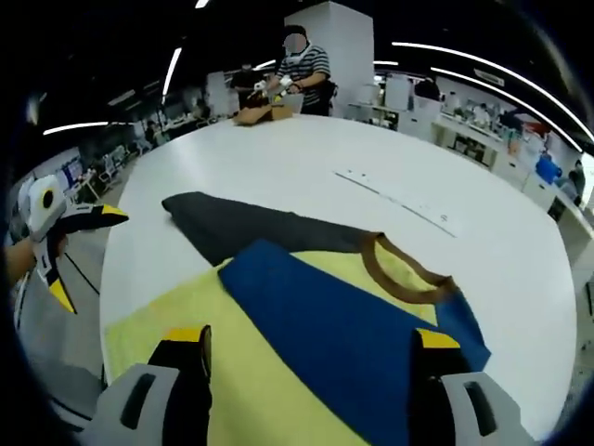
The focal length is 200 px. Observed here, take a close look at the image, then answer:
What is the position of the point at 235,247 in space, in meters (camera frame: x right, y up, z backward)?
(-0.102, -0.014, -0.269)

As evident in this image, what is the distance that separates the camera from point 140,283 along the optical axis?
0.22m

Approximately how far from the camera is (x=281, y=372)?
0.15 metres

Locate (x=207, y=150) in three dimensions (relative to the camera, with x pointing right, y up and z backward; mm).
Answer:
(-422, 375, -700)

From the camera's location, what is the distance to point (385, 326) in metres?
0.17

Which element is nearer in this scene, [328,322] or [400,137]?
[328,322]

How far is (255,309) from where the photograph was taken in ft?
0.65

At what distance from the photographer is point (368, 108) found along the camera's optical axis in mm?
2300

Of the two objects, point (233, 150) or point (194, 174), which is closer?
point (194, 174)

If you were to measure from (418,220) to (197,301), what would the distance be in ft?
1.16

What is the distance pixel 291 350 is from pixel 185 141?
136.8 centimetres

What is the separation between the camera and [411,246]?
256 mm

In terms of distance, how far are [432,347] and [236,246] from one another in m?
0.26

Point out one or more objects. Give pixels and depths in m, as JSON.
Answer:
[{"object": "striped shirt", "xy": [302, 69], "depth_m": 1.049}, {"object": "collar", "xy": [399, 274], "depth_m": 0.215}, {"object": "thin pale strip", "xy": [394, 198], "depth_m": 0.347}, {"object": "table", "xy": [306, 149], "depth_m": 0.572}, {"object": "blue sleeve", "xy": [343, 317], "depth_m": 0.186}, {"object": "grey sleeve", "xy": [251, 228], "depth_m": 0.298}]

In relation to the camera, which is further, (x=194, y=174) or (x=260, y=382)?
(x=194, y=174)

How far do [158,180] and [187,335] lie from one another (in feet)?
2.27

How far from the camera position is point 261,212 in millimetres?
328

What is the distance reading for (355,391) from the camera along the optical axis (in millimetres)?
130
